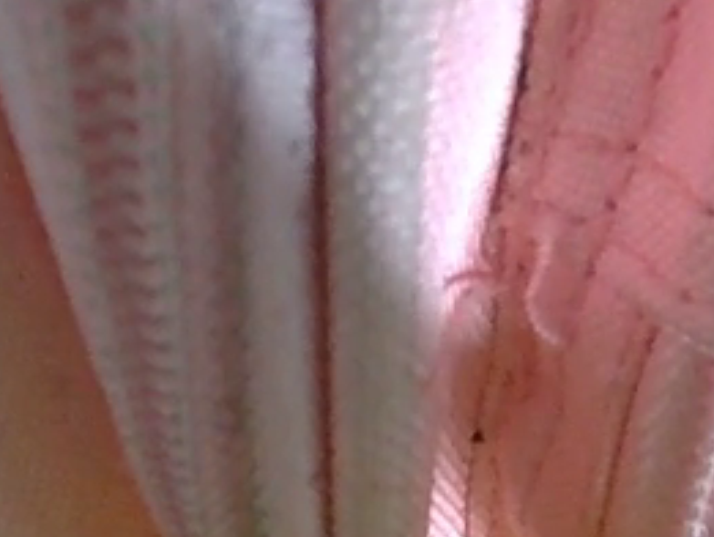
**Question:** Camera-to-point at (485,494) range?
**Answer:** 0.099 m

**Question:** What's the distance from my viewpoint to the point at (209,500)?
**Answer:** 0.069 m

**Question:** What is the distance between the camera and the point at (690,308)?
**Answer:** 0.077 m

